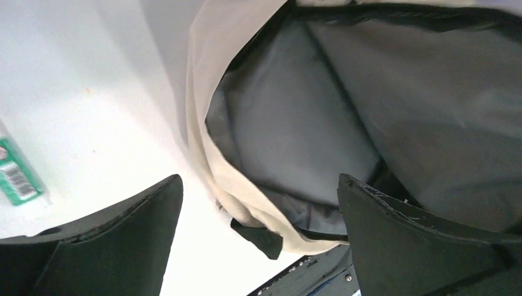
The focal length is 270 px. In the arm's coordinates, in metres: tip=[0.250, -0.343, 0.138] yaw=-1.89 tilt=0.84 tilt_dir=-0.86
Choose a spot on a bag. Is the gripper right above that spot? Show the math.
Bag: at (361, 89)
Going straight down, the gripper lands at: (199, 148)
Error right in the image ≈ 0.164 m
Error up in the image ≈ 0.054 m
Image right, in the arm's axes = (cos(yaw), sin(yaw)) = (cos(-1.89), sin(-1.89)) = (-0.314, -0.949)
Image up, in the arm's axes = (-sin(yaw), cos(yaw)) = (0.949, -0.314)
Move = error right × image right + error up × image up = 0.164 × (-0.314, -0.949) + 0.054 × (0.949, -0.314) = (0.000, -0.173) m
Goal = tip + move = (0.250, -0.343) + (0.000, -0.173) = (0.250, -0.516) m
Distance to move = √(0.000² + (-0.173)²) = 0.173 m
Lined up (within 0.02 m)? 0.173 ≥ 0.02, so no
